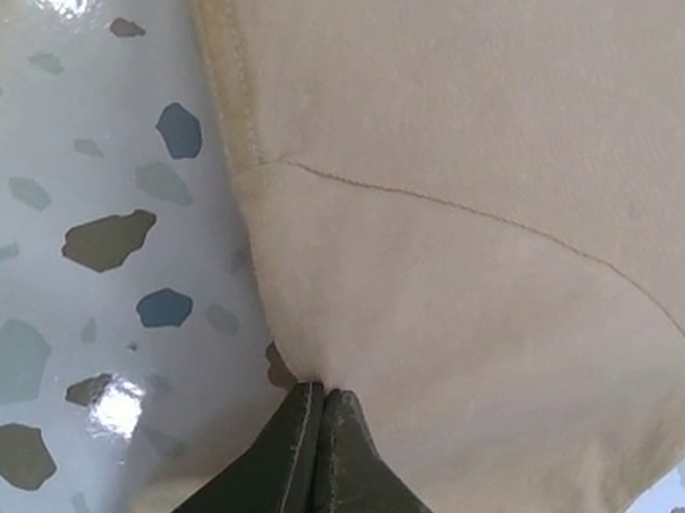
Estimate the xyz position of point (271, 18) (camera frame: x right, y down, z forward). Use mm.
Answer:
(-20, -69, 225)

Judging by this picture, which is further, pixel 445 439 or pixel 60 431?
pixel 445 439

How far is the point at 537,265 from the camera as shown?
25.8cm

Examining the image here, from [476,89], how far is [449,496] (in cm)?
13.4

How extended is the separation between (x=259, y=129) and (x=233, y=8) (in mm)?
34

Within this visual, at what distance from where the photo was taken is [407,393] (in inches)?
9.47

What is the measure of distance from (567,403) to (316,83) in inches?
5.37

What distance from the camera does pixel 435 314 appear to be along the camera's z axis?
24.5 centimetres

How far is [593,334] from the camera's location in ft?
0.866

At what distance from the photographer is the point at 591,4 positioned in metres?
0.255

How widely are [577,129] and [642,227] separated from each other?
4.5 centimetres

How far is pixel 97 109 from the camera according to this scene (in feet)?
0.700

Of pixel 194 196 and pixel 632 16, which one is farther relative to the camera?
pixel 632 16

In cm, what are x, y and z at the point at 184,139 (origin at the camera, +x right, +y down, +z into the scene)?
(-4.5, -3.3, 22.1)

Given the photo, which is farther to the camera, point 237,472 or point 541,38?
point 541,38

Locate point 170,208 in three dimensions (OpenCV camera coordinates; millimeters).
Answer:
(-49, -14, 223)

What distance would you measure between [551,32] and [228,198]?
0.119 metres

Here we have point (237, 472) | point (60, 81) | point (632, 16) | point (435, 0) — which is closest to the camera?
point (237, 472)

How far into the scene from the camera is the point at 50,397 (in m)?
0.219

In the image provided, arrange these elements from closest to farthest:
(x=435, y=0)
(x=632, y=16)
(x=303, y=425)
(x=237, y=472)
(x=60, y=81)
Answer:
1. (x=237, y=472)
2. (x=303, y=425)
3. (x=60, y=81)
4. (x=435, y=0)
5. (x=632, y=16)

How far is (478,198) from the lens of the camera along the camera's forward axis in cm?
25.1

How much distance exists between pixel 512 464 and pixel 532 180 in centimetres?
9.7

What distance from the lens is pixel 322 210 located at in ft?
0.771
